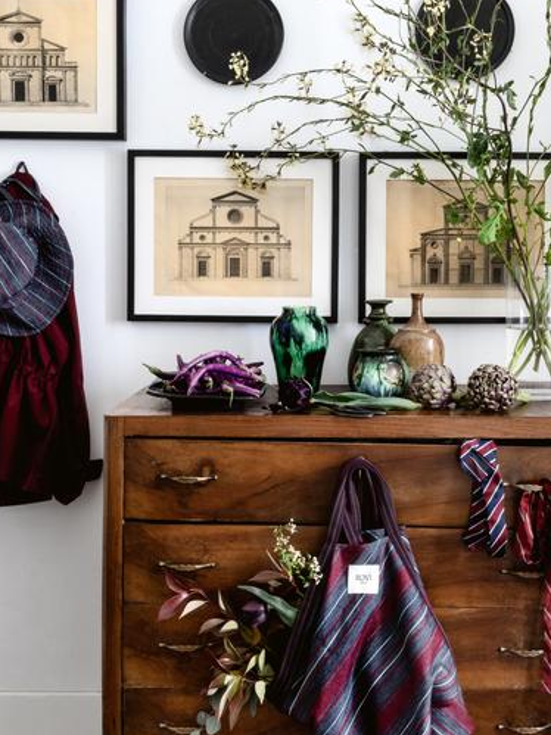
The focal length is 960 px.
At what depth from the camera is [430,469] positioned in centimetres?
192

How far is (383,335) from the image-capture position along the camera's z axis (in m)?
2.12

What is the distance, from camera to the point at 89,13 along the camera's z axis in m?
2.38

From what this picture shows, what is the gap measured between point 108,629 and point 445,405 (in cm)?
82

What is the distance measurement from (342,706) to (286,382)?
636 mm

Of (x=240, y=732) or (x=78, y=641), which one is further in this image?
(x=78, y=641)

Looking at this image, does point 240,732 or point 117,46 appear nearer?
point 240,732

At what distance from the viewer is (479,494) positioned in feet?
6.18

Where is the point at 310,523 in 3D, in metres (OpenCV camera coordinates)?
(0.07, 0.31, 1.95)

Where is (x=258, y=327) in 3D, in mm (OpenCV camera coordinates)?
(-41, -102, 2439)

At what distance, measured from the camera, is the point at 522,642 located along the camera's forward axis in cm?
195

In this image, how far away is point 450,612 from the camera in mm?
1952

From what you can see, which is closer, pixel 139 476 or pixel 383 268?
pixel 139 476

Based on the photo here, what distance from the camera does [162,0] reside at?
2384mm

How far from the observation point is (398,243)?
238 cm

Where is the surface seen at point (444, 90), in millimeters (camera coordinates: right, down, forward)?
(395, -650, 2192)

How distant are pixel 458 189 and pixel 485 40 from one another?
361mm

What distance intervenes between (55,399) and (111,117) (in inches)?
28.0

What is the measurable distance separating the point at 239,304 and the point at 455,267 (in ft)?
1.81

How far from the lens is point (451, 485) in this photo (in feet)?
6.31

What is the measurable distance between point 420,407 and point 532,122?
2.76 feet
